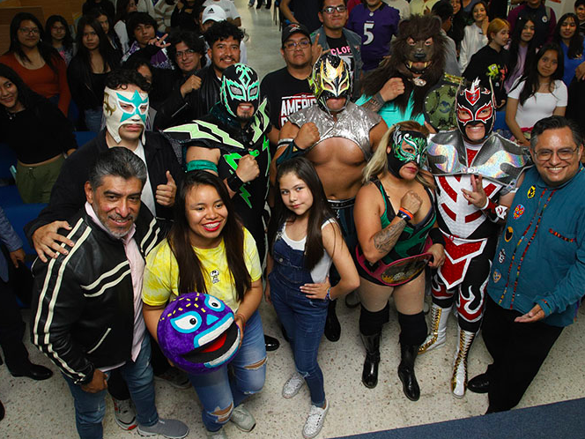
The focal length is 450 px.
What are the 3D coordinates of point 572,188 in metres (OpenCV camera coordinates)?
(1.31, -0.15, 2.07)

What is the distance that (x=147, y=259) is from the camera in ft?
6.69

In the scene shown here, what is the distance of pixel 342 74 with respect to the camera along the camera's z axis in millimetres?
2657

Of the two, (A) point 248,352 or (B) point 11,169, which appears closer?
(A) point 248,352

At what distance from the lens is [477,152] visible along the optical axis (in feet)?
8.04

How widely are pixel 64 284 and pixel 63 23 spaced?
4.31 metres

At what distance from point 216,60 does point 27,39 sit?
217 centimetres

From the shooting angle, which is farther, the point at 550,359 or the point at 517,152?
the point at 550,359

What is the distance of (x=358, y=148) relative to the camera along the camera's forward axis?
2.75m

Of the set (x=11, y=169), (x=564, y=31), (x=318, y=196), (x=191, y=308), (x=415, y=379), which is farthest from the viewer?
(x=564, y=31)

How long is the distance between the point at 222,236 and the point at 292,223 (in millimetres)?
390

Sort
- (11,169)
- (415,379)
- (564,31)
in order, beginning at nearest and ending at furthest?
(415,379) → (11,169) → (564,31)

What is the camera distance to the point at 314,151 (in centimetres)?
277

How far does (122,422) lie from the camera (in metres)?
2.57

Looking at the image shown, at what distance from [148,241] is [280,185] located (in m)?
0.69

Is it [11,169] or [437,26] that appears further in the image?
[11,169]

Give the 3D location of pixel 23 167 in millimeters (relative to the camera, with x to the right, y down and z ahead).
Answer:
(-2057, -401, 3486)

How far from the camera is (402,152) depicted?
2.30 m

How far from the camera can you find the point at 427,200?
8.03ft

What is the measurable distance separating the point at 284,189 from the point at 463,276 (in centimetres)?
128

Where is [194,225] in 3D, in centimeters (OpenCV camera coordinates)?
(-43, 3, 198)

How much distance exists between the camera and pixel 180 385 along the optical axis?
2.83 meters

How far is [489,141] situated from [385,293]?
103 cm
